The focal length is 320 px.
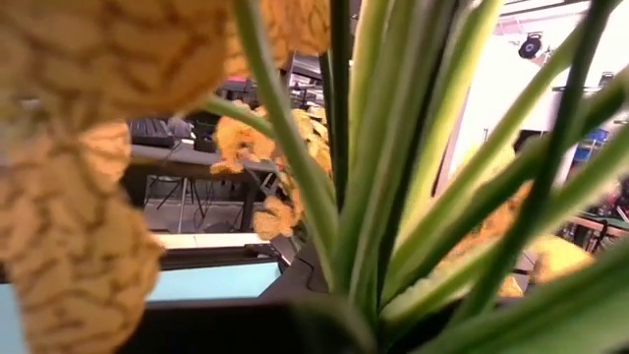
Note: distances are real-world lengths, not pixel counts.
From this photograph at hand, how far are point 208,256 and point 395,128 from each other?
0.61 metres

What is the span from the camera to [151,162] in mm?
809

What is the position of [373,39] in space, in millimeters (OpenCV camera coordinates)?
(13, -34, 79)

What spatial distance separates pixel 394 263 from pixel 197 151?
0.95 metres

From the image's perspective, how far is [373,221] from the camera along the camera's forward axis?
3.24 inches

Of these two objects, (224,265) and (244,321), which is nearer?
(244,321)

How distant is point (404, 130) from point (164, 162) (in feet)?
2.85

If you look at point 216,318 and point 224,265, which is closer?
point 216,318

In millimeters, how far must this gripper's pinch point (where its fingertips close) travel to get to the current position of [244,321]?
77

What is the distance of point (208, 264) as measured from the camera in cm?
58.9

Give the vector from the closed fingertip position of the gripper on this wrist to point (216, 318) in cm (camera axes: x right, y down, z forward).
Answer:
(-2.2, -0.3, -7.4)

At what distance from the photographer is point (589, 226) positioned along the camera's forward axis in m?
2.54

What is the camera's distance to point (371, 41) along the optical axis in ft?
0.26

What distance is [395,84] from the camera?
0.07m

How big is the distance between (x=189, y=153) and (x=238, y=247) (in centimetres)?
37.1

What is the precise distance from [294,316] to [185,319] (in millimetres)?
12

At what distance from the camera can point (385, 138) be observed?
78mm

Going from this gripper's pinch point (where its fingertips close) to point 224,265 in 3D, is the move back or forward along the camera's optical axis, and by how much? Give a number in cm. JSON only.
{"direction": "forward", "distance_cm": 48.3}

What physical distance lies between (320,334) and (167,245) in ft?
2.21

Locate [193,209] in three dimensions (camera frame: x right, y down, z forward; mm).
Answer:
(-1268, 336, 3176)

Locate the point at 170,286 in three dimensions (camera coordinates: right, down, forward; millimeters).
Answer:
(-234, 173, 496)

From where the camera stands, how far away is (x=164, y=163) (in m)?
0.83

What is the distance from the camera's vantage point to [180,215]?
304.8 cm
